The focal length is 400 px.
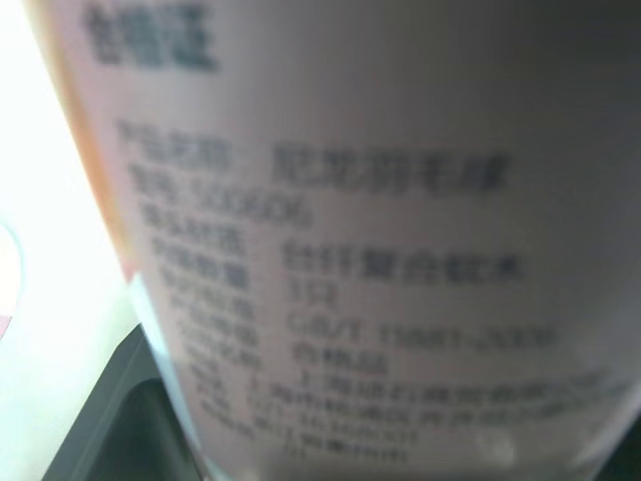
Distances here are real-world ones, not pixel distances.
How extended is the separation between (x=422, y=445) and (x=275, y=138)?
0.202 feet

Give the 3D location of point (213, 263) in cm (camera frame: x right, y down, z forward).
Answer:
(-1.2, 0.3, 4.3)

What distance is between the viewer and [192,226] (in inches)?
1.63

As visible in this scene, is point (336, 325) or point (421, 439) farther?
point (421, 439)

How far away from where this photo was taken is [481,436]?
0.063m

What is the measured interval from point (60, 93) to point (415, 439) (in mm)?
70

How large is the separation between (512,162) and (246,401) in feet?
0.166

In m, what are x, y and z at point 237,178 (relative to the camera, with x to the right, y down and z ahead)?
(-0.008, -0.006, 0.037)

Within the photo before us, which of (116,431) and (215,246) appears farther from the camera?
(116,431)

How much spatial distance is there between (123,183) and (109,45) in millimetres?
14

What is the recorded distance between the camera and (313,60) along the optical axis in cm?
2.9

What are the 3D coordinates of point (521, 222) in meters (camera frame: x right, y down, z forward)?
(0.018, -0.001, 0.035)

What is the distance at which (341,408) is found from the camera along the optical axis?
0.056 meters

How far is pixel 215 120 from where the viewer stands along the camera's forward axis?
35mm

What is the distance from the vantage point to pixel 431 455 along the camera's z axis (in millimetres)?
71

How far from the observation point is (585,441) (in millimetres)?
63

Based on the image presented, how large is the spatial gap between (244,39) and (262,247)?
0.020 metres

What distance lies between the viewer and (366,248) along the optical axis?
36 millimetres

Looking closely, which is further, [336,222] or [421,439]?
[421,439]

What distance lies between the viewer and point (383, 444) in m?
0.063
